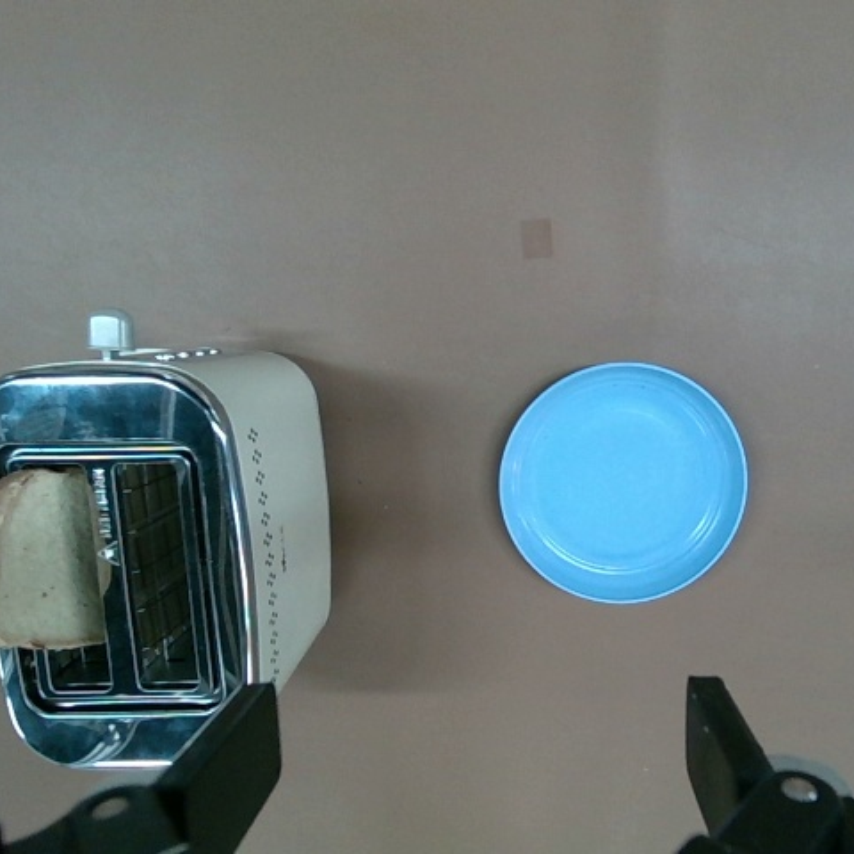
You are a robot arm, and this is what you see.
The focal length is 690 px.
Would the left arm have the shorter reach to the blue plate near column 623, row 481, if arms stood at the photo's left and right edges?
no
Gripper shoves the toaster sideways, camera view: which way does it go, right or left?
left
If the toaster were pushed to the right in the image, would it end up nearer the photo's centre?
yes
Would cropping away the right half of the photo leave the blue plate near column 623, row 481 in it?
no
